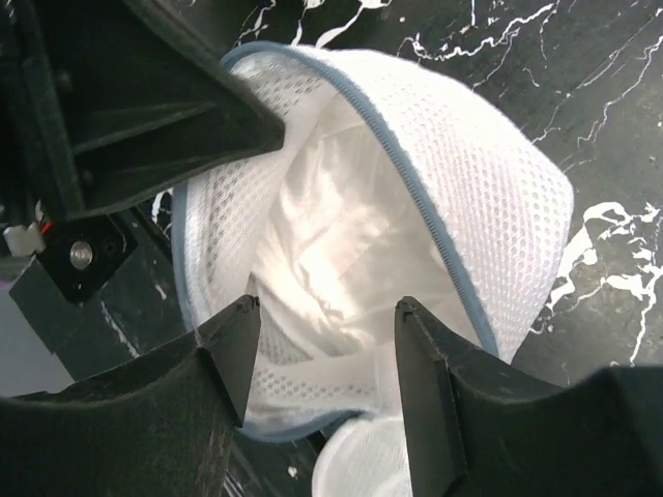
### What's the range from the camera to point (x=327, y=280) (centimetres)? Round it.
24 centimetres.

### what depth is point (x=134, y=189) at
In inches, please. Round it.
6 inches.

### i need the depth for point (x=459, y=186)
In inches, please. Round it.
6 inches.

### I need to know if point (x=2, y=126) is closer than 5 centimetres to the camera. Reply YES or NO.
NO.

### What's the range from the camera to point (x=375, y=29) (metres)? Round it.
0.27 metres.

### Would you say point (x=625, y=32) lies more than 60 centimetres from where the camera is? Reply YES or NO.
NO.

